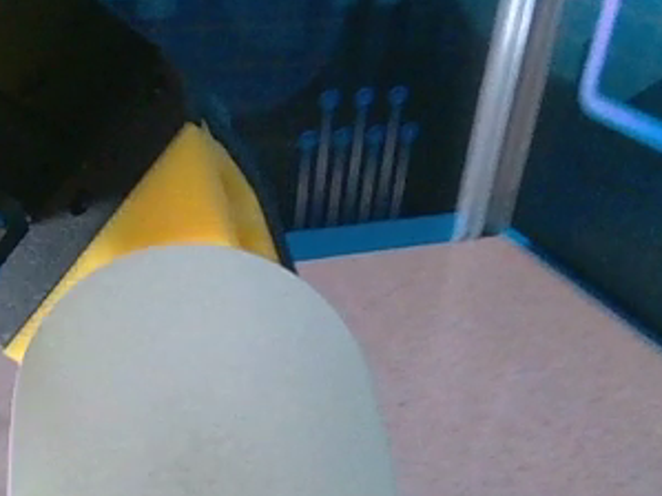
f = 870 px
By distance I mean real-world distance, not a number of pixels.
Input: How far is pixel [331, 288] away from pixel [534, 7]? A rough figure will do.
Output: 0.33 metres
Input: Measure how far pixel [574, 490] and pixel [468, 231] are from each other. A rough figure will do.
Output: 0.43 metres
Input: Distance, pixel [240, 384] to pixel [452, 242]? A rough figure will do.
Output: 0.82 metres
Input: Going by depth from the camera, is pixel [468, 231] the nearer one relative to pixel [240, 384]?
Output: no
